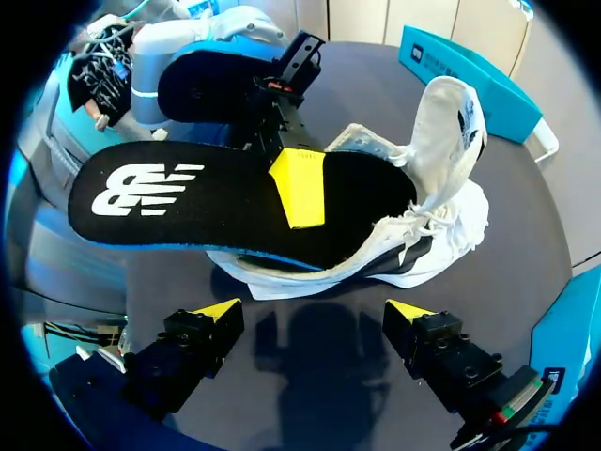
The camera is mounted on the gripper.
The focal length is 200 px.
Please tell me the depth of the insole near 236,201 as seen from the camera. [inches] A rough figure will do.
3 inches
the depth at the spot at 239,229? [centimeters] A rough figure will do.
8 centimeters
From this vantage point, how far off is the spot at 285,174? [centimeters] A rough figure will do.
9 centimeters
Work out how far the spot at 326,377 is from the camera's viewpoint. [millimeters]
160 millimeters
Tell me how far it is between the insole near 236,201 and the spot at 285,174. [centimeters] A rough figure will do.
3 centimeters
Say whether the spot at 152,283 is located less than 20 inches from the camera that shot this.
yes
